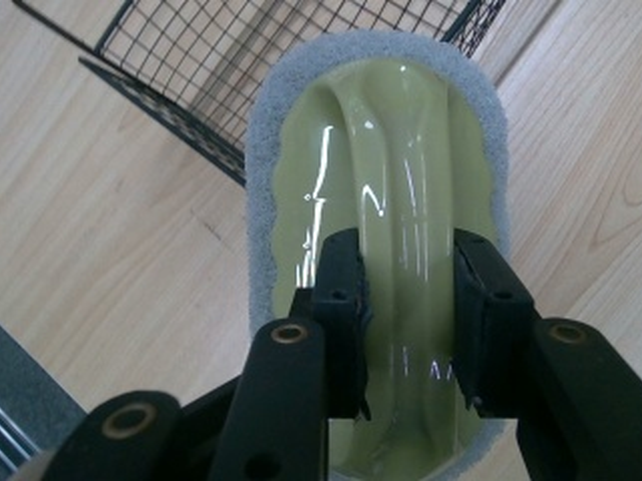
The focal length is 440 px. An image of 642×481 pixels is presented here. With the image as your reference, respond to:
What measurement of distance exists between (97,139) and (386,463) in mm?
305

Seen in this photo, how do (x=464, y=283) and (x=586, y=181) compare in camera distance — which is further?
(x=586, y=181)

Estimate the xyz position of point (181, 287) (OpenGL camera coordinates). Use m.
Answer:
(-0.089, -0.030, -0.290)

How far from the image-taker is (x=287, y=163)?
0.365ft

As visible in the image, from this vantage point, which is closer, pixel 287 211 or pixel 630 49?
pixel 287 211

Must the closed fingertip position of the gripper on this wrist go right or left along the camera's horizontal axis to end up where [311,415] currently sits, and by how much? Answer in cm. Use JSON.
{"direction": "left", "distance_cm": 2.1}

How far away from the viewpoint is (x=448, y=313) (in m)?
0.089

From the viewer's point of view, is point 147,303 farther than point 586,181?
Yes

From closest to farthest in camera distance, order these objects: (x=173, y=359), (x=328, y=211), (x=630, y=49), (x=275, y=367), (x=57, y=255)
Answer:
(x=275, y=367)
(x=328, y=211)
(x=630, y=49)
(x=173, y=359)
(x=57, y=255)

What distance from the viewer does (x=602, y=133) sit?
0.230m

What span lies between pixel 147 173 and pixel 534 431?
289 mm

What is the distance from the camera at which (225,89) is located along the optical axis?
0.291 metres

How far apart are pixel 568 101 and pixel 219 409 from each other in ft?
0.826

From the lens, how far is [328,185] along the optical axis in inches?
4.08

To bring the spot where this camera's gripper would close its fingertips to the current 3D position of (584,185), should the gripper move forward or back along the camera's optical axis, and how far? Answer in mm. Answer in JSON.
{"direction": "forward", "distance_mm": 119}

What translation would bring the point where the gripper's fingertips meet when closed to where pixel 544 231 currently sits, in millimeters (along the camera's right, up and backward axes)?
(107, 13, -123)

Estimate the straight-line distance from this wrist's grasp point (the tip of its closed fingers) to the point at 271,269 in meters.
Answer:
0.038

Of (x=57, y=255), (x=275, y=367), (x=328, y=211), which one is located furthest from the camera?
(x=57, y=255)

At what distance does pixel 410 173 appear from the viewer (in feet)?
0.296

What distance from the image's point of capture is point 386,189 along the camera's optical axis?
8.9 centimetres

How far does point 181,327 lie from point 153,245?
58mm

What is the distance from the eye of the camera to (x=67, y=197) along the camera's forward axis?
1.048 feet

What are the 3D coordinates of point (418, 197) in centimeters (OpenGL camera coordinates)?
(2.0, 0.9, -9.0)

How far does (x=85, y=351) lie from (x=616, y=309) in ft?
1.087

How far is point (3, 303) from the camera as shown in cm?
32.7

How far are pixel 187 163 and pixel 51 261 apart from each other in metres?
0.122

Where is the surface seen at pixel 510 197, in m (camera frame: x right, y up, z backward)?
(0.109, 0.025, -0.241)
